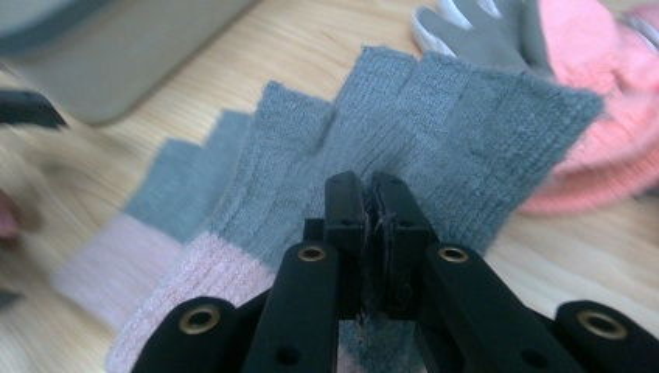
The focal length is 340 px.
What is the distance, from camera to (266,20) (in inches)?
12.60

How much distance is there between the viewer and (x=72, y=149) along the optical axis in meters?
0.26

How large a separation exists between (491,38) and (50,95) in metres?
0.31

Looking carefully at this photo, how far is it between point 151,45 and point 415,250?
27.5 centimetres

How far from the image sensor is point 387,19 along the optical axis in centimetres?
30.2

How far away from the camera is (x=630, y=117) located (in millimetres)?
161

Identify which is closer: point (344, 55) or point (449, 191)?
point (449, 191)

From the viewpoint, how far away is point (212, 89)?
27.8 cm

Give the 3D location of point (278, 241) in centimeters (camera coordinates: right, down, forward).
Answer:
(-2.1, 2.4, 14.7)

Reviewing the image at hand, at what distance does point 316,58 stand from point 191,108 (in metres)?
0.11

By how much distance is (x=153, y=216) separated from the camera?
206 mm

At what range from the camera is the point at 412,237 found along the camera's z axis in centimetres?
7.4

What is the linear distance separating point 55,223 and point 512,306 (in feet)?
0.91

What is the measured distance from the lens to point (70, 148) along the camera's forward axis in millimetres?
263

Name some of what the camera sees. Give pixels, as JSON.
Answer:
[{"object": "grey-and-pink knit glove", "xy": [434, 123]}]

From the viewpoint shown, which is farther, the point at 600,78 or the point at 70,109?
the point at 70,109

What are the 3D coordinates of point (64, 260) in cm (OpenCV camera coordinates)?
(-16.7, 4.6, 21.2)

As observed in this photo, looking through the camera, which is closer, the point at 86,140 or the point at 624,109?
the point at 624,109
